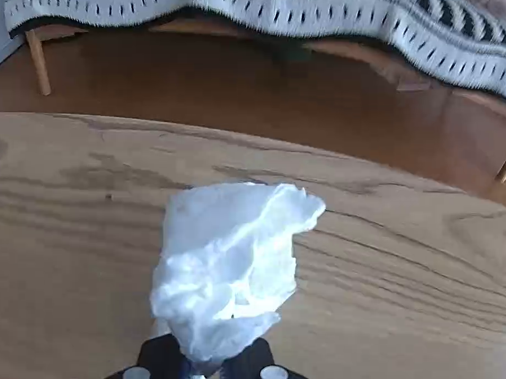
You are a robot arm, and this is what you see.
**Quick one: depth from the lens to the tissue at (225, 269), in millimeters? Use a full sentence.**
From where the picture was taken, the tissue at (225, 269) is about 88 mm away.

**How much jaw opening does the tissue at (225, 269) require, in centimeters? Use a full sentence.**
The true width of the tissue at (225, 269) is 4 cm.

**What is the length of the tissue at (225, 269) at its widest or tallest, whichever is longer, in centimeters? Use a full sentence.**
A ruler laid along the tissue at (225, 269) would read about 5 cm.

